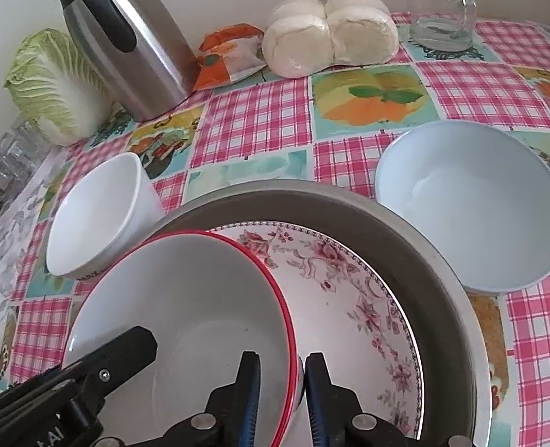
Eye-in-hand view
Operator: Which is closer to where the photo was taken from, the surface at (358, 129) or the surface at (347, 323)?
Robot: The surface at (347, 323)
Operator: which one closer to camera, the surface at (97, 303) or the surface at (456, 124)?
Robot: The surface at (97, 303)
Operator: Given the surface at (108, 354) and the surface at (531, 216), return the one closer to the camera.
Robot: The surface at (108, 354)
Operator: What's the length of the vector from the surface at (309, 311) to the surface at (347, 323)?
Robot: Approx. 22 millimetres
